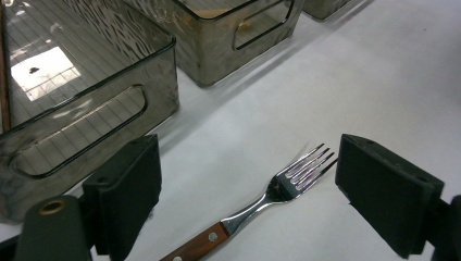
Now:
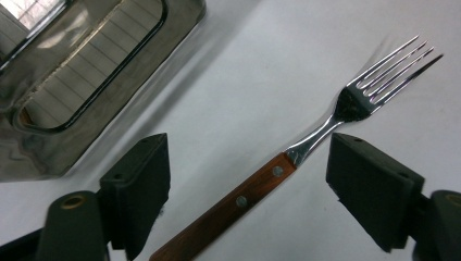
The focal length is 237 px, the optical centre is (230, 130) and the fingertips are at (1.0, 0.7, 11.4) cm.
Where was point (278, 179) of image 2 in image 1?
[212, 244]
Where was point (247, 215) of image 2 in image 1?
out of view
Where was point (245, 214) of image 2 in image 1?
out of view
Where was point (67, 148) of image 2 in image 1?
[37, 197]
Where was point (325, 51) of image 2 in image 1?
[263, 147]
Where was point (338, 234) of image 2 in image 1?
out of view
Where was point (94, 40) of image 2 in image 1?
[89, 117]
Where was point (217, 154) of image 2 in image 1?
[166, 218]
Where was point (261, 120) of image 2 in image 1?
[207, 193]
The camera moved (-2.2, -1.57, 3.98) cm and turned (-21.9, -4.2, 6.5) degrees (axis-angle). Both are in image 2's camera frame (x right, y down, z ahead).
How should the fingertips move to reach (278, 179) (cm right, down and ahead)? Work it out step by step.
Same point in image 1: (212, 244)
Lens distortion: small
Without the rotation = (212, 244) rotated by (21.9, 4.2, -6.5) degrees = (237, 146)
Shift in x = 237 - 278 = -41 px
Pixels from centre = 237 - 230 = 7 px
Depth = (focal length · move right - pixels from centre · move ahead) / shift = (237 · (-2.2) - 7 · 3.98) / (-41) = (-521.4 - 27.86) / (-41) = -549.26 / (-41) = 13.4 cm
Right of the camera = (x - centre x) · depth / focal length = (278 - 230) · 13.4 / 237 = 2.7 cm
Down from the camera = (y - centre y) · depth / focal length = (179 - 130) · 13.4 / 237 = 2.8 cm
Offset = (right, down, depth) - fingertips = (2.7, 2.8, 13.4) - (1.0, 0.7, 11.4) = (1.7, 2.1, 2.0) cm
Would the fingertips close on that exact spot? no
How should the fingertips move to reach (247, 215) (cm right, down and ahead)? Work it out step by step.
Same point in image 1: out of view, so can't triangulate
Estimated depth ≈ 14.0 cm
Right of the camera = (x - centre x) · depth / focal length = (247 - 230) · 14.0 / 237 = 1.0 cm
Down from the camera = (y - centre y) · depth / focal length = (215 - 130) · 14.0 / 237 = 5.0 cm
Offset = (right, down, depth) - fingertips = (1.0, 5.0, 14.0) - (1.0, 0.7, 11.4) = (0.0, 4.3, 2.6) cm
Would the fingertips close on that exact spot? no
